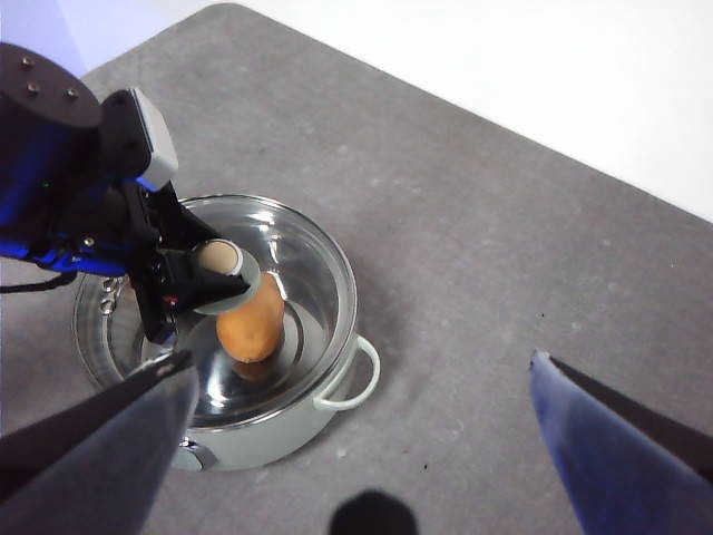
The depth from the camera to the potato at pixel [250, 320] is 477 mm.
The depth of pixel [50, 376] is 540 mm.
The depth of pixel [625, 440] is 93 mm.
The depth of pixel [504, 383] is 565 mm.
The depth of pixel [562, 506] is 496 mm.
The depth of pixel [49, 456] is 78 mm.
